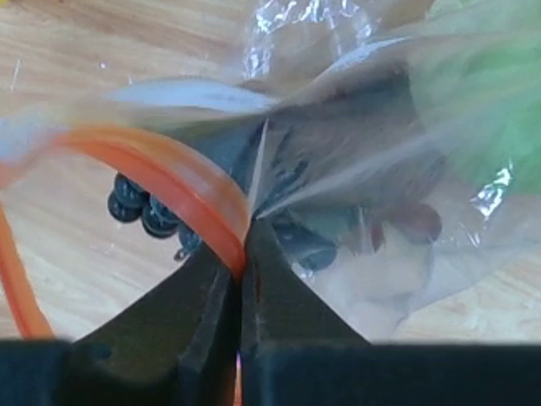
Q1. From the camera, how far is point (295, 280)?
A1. 10.5 cm

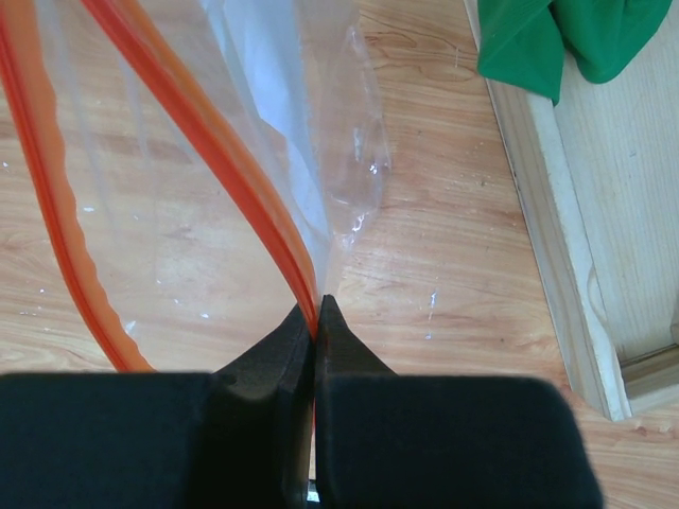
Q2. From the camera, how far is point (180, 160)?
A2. 32.3 cm

